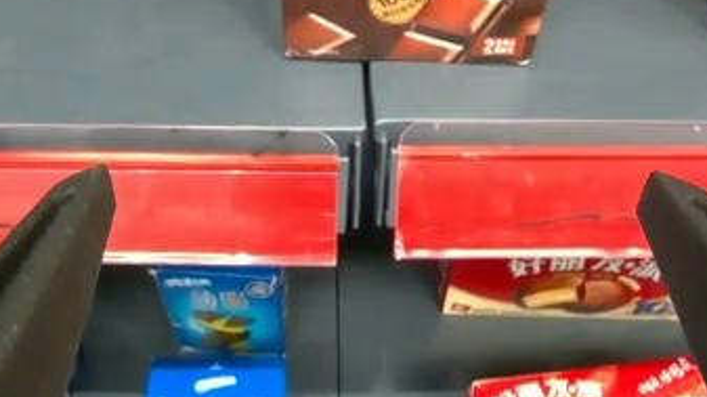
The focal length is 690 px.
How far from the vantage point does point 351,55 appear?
10.03 inches

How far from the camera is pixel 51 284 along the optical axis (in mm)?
93

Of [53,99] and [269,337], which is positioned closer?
[53,99]

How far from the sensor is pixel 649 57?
25.8cm

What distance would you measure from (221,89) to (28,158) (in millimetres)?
71

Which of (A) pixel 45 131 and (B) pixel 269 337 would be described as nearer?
(A) pixel 45 131

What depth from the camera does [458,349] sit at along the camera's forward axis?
610 mm

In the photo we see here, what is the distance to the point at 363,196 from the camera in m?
0.246

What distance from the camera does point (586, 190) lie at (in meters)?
0.236

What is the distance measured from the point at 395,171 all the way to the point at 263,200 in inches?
1.84

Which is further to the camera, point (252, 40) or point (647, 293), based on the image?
point (647, 293)

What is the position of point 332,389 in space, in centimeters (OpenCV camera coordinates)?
(-1.9, 16.4, 58.6)

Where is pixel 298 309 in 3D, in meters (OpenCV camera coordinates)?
(-0.051, 0.103, 0.629)

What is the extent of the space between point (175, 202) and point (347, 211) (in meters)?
0.061

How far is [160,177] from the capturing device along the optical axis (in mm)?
234

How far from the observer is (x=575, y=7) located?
27.7 cm

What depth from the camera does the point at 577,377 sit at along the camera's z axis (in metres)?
0.457

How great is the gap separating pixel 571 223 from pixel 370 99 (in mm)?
83

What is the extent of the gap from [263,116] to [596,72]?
0.401ft

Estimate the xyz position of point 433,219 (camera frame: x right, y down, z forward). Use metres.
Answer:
(0.027, 0.007, 0.239)

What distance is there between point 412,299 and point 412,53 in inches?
16.30
